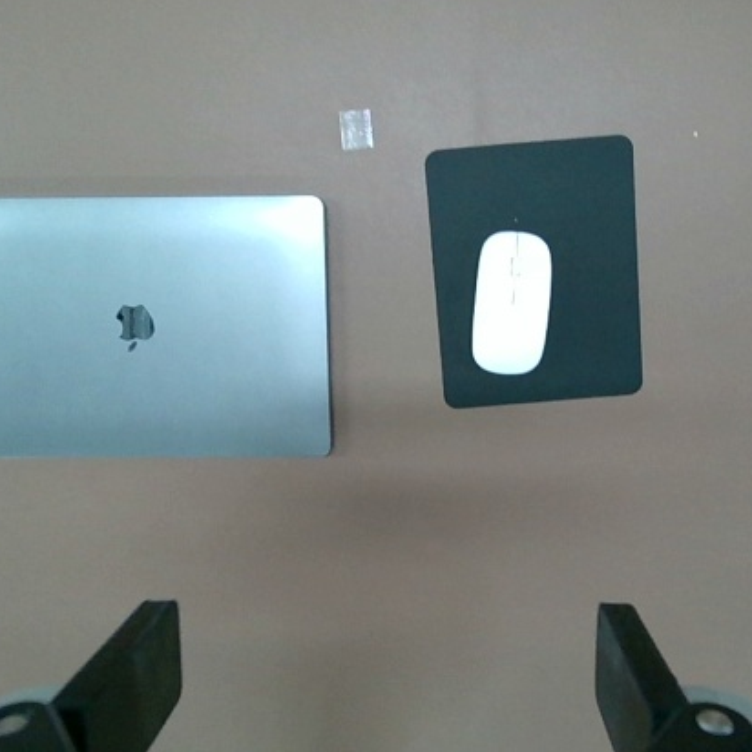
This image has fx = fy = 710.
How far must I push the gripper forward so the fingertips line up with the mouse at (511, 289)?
About 41.5 centimeters
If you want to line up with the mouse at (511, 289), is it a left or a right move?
Right
